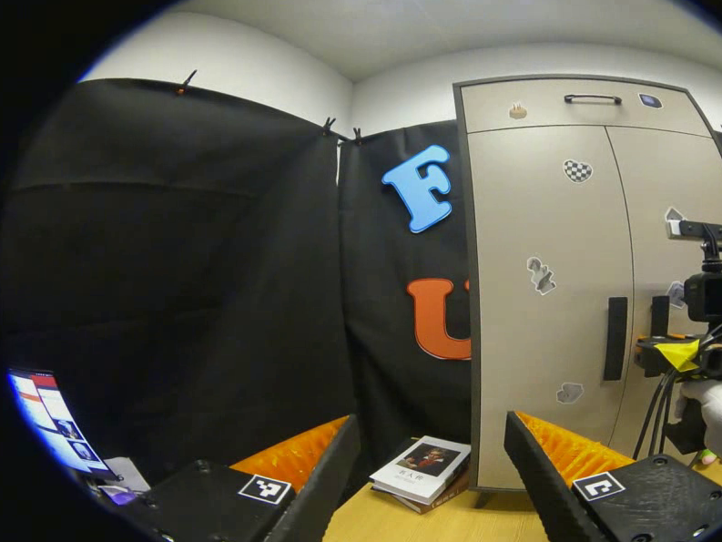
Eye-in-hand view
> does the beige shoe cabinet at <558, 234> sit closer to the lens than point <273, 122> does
yes
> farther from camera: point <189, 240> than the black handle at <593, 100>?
yes
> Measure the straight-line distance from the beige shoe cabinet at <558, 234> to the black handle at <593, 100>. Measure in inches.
approximately 12.6 inches
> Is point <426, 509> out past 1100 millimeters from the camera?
no
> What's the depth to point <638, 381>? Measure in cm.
approximately 27.1 centimeters
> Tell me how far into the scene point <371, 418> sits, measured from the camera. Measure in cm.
approximately 100.7 centimeters
